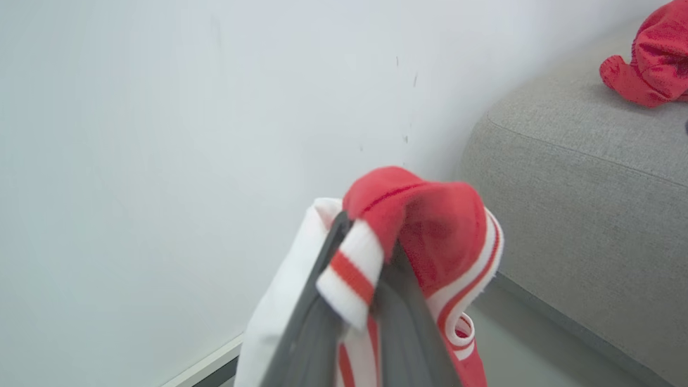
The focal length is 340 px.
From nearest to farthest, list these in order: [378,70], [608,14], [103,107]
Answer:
1. [103,107]
2. [378,70]
3. [608,14]

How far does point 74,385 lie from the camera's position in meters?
0.419

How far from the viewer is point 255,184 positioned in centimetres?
45.9

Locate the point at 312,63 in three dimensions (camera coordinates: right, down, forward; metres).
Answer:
(-0.038, -0.165, 0.441)

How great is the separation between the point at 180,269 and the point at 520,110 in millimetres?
491

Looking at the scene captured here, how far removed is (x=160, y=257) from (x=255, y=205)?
5.24 inches

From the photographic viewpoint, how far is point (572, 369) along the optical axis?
46.7cm

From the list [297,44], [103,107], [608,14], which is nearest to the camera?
[103,107]

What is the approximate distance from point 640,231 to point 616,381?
0.914 feet

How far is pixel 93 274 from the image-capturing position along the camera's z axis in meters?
0.388

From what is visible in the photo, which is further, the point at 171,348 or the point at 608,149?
the point at 171,348

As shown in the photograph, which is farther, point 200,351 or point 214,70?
point 200,351

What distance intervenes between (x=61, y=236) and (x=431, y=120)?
542mm

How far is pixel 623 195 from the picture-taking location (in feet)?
1.067

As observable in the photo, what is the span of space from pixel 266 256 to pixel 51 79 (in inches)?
12.63

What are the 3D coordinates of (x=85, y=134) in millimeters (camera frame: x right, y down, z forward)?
(-253, -58, 338)

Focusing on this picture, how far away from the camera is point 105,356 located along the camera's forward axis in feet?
1.408

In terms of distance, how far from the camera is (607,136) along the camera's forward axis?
13.80 inches

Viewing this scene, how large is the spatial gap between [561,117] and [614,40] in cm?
30.0

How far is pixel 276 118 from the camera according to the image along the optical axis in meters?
0.442

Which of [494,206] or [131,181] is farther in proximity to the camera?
[494,206]

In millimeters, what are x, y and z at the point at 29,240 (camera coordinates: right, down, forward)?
(-321, 48, 342)

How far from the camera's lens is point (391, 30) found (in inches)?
19.07
